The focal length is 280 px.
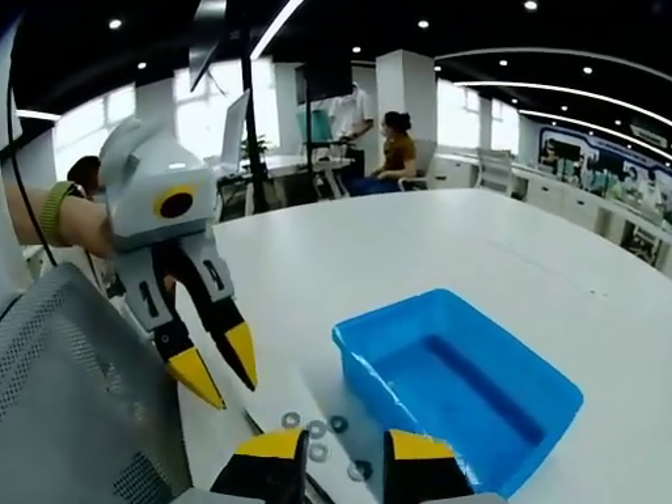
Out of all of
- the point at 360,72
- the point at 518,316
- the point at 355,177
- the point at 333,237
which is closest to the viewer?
the point at 518,316

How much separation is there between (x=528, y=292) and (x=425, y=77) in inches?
162.63

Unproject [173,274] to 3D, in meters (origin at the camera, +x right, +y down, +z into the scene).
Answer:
(-0.130, 0.013, 0.195)

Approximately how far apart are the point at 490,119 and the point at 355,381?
6754mm

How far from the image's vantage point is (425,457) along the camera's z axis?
0.065 meters

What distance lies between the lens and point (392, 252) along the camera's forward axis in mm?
457

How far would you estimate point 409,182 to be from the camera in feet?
7.109

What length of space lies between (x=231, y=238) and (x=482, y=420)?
545mm

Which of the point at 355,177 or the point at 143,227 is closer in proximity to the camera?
the point at 143,227

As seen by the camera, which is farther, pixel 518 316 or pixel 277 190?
pixel 277 190

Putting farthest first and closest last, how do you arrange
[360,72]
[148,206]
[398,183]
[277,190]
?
[360,72], [277,190], [398,183], [148,206]

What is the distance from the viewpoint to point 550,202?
6.310 feet

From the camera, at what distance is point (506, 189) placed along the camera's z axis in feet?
7.763

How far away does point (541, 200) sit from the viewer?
2.014m

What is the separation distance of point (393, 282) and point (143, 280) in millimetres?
298

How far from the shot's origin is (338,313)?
1.001ft

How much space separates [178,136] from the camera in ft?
11.001

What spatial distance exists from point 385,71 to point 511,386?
4341mm

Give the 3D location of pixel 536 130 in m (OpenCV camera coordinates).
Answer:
(5.024, -3.421, 5.274)

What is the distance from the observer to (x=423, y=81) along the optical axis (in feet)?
11.021

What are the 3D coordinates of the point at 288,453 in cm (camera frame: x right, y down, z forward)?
(-1.6, 6.5, 7.2)

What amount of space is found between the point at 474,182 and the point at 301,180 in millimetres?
1872

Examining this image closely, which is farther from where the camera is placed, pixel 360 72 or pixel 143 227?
pixel 360 72
